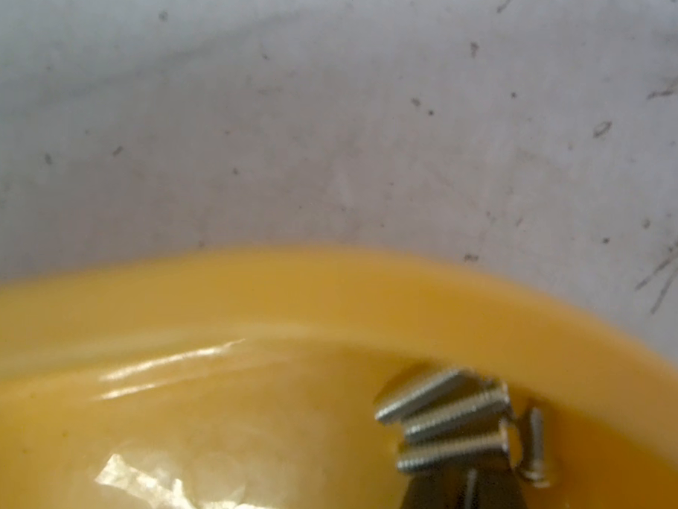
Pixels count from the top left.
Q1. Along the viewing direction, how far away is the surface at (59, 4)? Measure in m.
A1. About 0.105 m from the camera.

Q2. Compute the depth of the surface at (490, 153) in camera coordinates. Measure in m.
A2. About 0.093 m.

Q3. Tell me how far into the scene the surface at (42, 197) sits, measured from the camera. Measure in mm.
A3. Close to 110 mm.

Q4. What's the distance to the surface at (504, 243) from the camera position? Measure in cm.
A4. Looks like 9.5 cm.

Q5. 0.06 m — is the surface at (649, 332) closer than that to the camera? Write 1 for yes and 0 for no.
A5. 0

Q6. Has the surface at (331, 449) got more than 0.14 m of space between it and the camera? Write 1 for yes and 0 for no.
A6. 0

